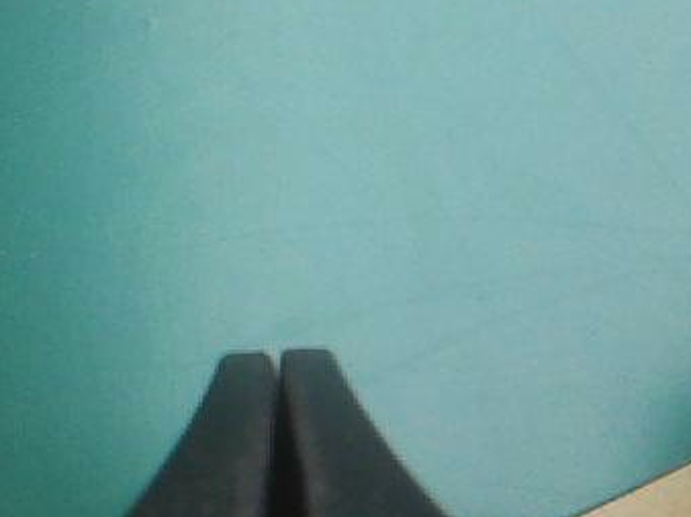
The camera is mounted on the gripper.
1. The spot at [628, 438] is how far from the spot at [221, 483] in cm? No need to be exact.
Roughly 24 cm.
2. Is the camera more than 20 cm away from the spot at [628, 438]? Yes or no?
Yes
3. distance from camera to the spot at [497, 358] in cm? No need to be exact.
The camera is 31 cm from the spot at [497, 358].
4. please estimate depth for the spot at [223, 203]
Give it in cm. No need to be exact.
Somewhere near 30 cm.
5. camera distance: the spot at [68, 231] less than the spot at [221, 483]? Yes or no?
No
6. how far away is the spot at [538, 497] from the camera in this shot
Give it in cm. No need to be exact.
The spot at [538, 497] sits about 30 cm away.
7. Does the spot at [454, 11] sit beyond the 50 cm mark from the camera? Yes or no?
No
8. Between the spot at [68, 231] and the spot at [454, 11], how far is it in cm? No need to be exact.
My estimate is 14 cm.
